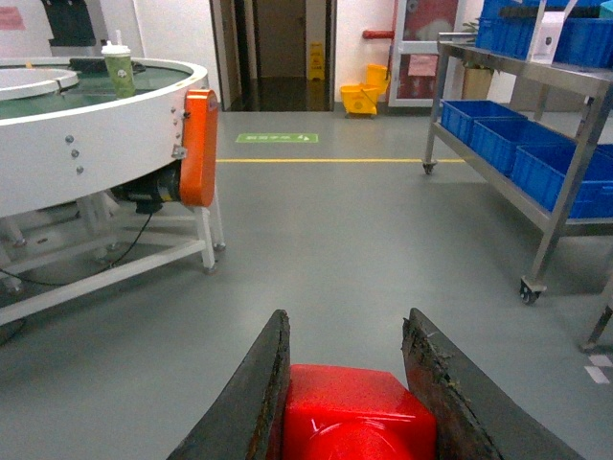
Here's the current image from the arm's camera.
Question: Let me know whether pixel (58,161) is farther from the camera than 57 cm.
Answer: yes

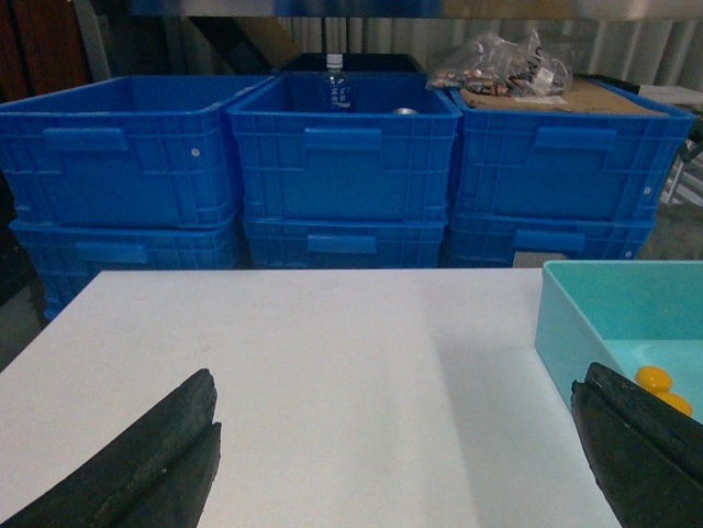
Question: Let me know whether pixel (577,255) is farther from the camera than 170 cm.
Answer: no

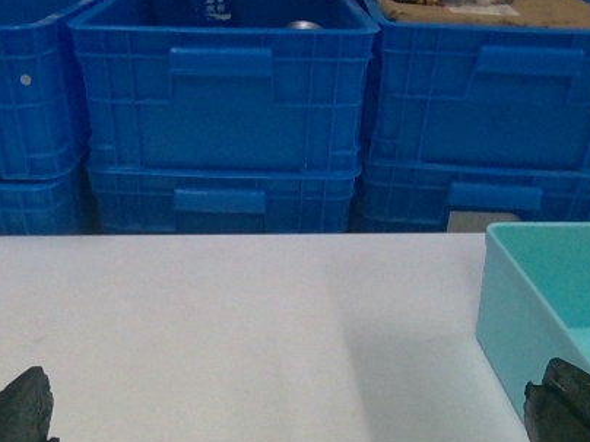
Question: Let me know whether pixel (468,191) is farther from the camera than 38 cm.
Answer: yes

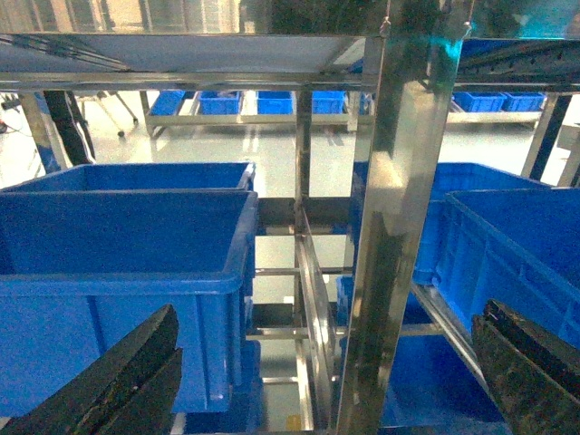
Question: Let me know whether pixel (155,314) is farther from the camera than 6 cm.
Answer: yes

